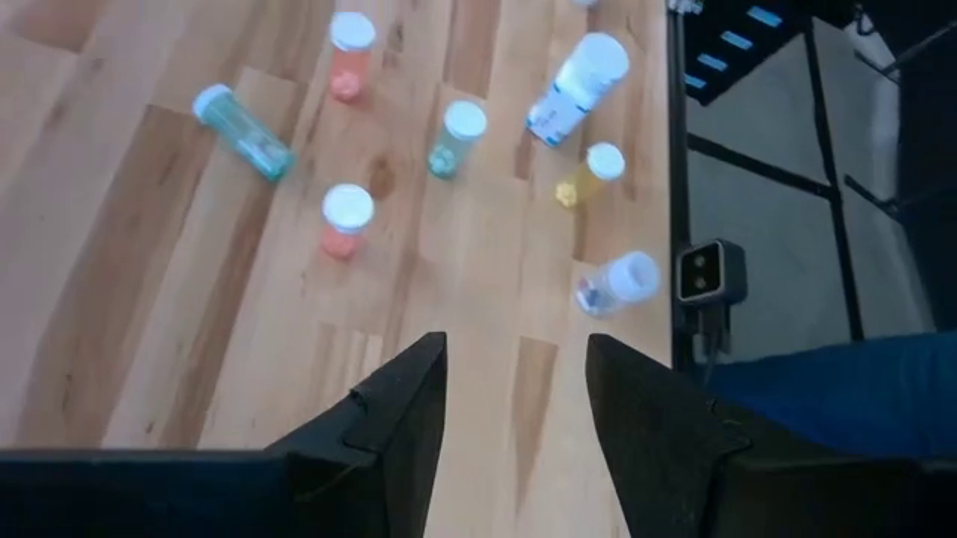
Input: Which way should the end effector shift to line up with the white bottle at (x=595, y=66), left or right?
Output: To center on the white bottle at (x=595, y=66), the arm must translate right.
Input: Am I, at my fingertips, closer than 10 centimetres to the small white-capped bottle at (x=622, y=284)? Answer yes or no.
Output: no
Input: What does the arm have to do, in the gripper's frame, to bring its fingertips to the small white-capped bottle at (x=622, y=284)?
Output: The hand-frame displacement from the fingertips to the small white-capped bottle at (x=622, y=284) is 0.083 metres right, 0.062 metres down and 0.206 metres forward.
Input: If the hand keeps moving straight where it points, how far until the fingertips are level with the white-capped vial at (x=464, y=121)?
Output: Depth-wise, along the approach, the white-capped vial at (x=464, y=121) lies in front of the fingers by 0.232 metres.
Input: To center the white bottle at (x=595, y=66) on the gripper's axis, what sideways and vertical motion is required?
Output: The alignment correction needed for the white bottle at (x=595, y=66) in the tool frame is 0.070 metres right and 0.077 metres up.
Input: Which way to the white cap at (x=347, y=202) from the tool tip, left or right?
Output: With the gripper as reference, the white cap at (x=347, y=202) sits to the left.
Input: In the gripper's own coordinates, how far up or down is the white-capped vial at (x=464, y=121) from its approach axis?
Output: The up/down offset of the white-capped vial at (x=464, y=121) from the tool axis, in the end effector's frame, is 0.041 metres up.
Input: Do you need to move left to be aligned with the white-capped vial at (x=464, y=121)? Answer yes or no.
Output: yes
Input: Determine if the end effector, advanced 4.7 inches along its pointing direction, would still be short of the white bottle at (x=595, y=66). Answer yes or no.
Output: yes
